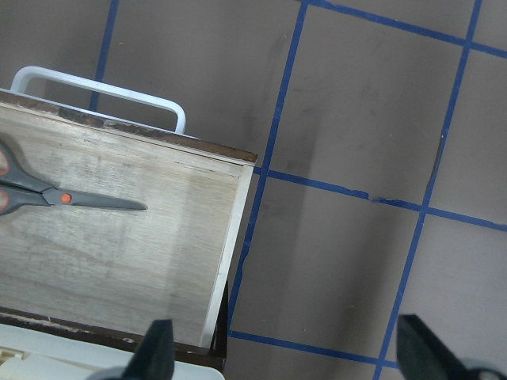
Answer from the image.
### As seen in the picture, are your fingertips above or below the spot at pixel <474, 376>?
above

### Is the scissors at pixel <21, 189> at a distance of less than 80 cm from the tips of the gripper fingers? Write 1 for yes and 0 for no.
1

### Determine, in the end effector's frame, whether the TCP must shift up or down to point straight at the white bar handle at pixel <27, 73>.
up

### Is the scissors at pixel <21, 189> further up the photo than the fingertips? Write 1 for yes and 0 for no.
1

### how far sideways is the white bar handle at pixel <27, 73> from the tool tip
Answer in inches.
left: 9.1

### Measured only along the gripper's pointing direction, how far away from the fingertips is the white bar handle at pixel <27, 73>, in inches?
8.0

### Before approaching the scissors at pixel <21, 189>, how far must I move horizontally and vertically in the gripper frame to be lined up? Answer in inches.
left: 9.9 and up: 1.5

